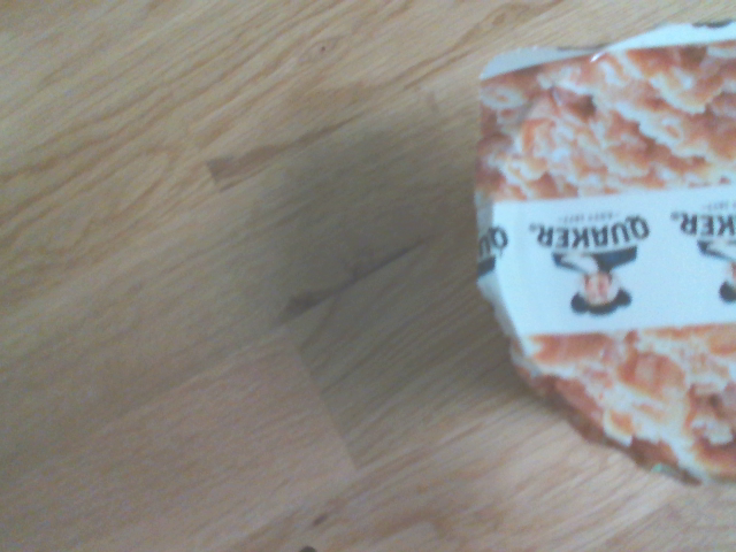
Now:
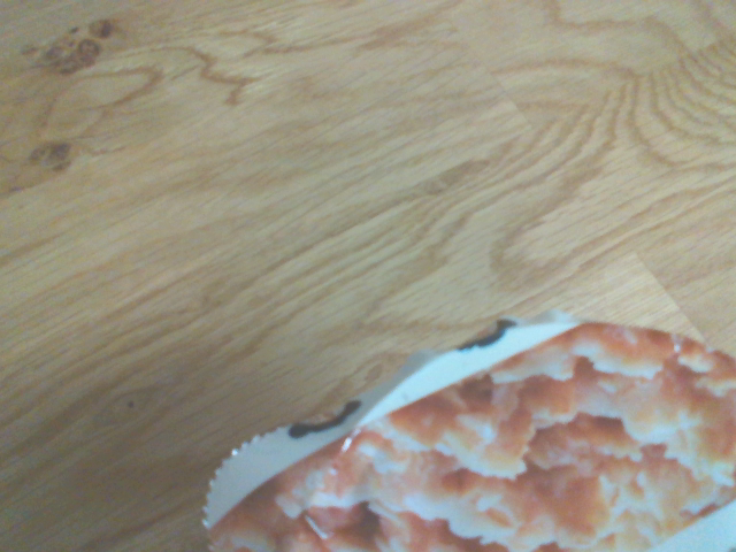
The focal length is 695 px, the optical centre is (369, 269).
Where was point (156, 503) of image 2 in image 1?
[339, 108]
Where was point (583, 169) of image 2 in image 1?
out of view
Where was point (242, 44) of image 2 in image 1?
out of view
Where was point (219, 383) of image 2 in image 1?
[375, 30]
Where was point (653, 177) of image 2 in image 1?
out of view
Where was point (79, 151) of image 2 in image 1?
out of view
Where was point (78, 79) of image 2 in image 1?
out of view
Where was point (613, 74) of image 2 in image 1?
out of view
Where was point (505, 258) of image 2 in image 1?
out of view
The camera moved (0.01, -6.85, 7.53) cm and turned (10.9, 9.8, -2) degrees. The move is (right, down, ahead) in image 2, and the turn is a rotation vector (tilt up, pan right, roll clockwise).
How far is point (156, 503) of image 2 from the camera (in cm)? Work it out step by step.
In image 1: (339, 108)
Lens distortion: small
With the camera's turn undone = (339, 108) rotated by (-10.9, -9.8, 2) degrees = (223, 238)
Shift in y = 238 - 503 = -265 px
Pixels from centre = 238 - 269 = -31 px
Depth = (focal length * move down - pixels from centre * move ahead) / shift = (695 * (-6.85) - (-31) * 7.53) / (-265) = (-4760.75 - (-233.43)) / (-265) = -4527.32 / (-265) = 17.1 cm
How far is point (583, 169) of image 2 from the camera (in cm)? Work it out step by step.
In image 1: out of view, so can't triangulate
Depth: about 22.3 cm
